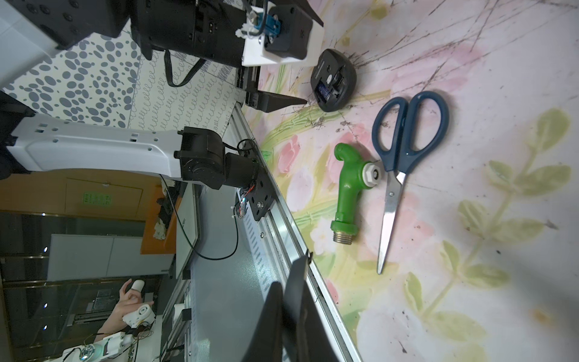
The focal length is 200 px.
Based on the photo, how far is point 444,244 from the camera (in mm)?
159

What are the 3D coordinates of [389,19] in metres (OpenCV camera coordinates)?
(0.121, -0.172, 0.238)

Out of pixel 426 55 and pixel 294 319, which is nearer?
pixel 294 319

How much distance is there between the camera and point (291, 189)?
33.4 centimetres

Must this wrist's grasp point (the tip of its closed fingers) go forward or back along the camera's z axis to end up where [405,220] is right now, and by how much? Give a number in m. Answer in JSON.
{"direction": "forward", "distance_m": 0.089}

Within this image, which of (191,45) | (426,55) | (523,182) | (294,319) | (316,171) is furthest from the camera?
(316,171)

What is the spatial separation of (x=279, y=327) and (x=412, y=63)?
9.65 inches

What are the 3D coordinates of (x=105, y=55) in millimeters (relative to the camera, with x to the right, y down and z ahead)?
(-426, -266, 475)

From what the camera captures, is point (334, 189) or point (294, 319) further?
point (334, 189)

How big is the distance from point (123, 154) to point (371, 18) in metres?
0.401

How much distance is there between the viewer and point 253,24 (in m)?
0.172

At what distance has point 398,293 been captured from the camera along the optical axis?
17.9 cm

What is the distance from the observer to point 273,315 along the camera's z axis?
0.071 metres

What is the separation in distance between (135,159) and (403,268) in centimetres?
39.0

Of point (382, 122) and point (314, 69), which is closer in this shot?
point (382, 122)

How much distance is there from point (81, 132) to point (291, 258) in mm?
352

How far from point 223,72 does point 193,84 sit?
0.294ft

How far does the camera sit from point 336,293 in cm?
22.9

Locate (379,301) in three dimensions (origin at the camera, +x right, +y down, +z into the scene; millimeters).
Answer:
(88, 109, 190)

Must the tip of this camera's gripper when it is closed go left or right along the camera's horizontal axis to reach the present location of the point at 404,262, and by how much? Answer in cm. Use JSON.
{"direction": "right", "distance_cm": 10.4}

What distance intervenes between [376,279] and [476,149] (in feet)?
0.435

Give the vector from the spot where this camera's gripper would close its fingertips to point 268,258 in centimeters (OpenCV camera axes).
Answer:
(-3.0, 7.8, 24.5)

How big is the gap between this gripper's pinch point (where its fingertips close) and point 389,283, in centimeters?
13.7

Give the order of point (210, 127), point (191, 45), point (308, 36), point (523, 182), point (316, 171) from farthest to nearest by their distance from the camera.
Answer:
point (210, 127), point (316, 171), point (191, 45), point (308, 36), point (523, 182)

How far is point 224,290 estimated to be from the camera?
1.495 feet

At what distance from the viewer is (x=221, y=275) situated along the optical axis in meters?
0.485

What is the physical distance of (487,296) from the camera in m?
0.136
